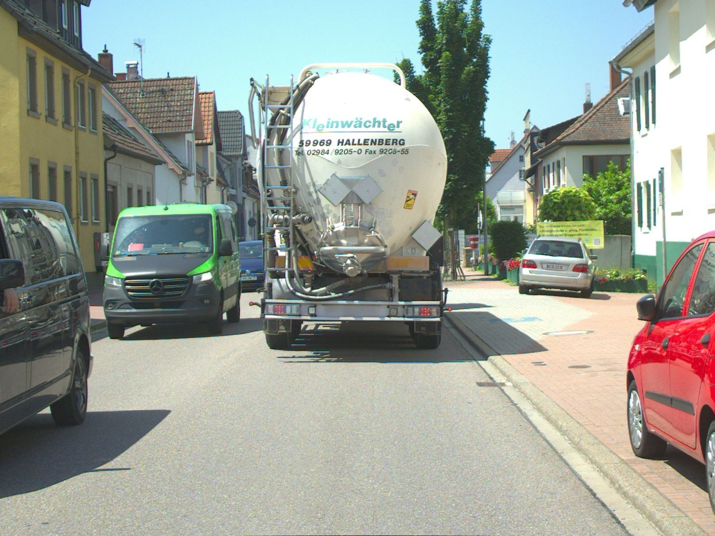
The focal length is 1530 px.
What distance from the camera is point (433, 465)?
1073 centimetres

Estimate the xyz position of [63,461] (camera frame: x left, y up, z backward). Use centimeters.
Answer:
(212, -138, -1101)

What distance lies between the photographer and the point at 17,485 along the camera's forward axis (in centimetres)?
991

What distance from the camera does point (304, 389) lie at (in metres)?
16.3

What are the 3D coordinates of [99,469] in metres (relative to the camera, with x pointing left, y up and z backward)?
(1.78, -1.38, -10.56)

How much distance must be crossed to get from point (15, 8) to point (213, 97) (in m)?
35.6

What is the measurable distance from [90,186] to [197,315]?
19.5 metres

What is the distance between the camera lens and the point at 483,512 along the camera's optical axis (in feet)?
29.0

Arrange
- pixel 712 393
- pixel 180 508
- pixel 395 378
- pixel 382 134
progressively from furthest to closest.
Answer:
pixel 382 134 > pixel 395 378 > pixel 180 508 > pixel 712 393

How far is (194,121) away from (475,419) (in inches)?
2282

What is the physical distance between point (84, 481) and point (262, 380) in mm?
7352

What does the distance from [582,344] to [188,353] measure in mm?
5539

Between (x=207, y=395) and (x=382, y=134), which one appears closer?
(x=207, y=395)

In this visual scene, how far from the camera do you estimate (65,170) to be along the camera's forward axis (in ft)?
137

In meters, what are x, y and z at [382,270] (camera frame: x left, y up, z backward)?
(-0.32, -0.04, -19.71)

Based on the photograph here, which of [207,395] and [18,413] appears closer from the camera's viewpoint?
[18,413]

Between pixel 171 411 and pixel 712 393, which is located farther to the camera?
pixel 171 411

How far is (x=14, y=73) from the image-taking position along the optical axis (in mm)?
37591

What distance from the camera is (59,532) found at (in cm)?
823

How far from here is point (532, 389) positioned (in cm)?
1588

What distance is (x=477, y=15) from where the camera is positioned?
155ft

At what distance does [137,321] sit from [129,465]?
15.9 m

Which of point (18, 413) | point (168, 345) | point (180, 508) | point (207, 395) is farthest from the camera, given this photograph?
point (168, 345)
